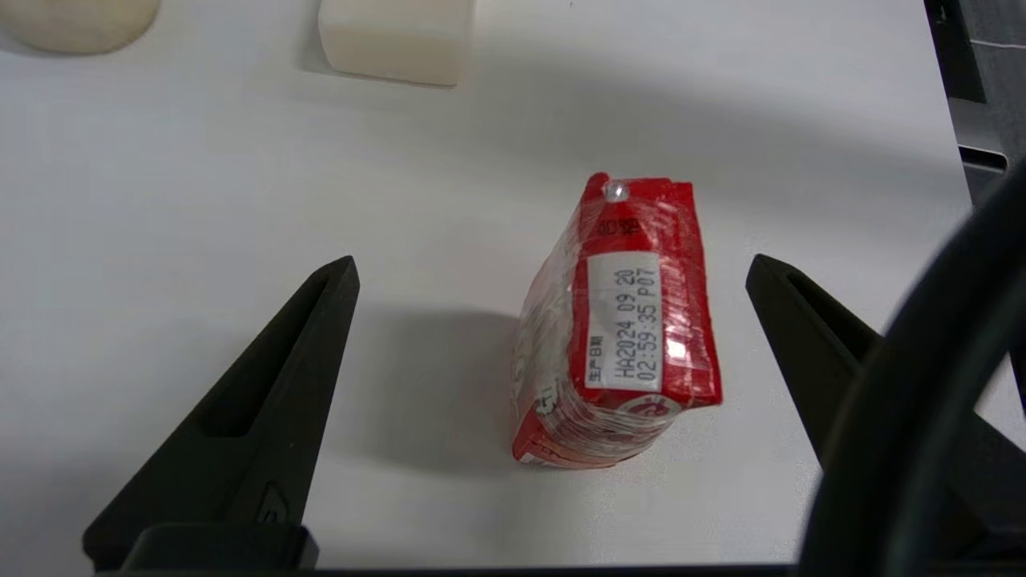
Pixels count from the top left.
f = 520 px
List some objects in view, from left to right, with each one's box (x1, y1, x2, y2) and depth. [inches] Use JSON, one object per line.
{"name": "white block", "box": [318, 0, 475, 86], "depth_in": 7.8}
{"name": "red snack package", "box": [511, 173, 721, 469], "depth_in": 3.8}

